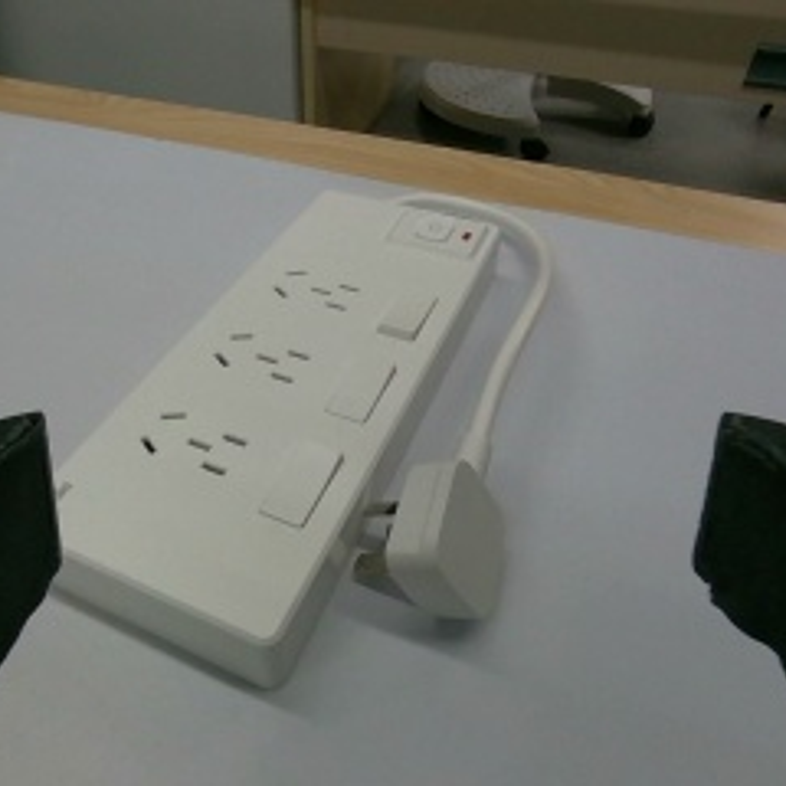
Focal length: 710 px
the power switch located at (x=309, y=463) span across: 1.6 cm.
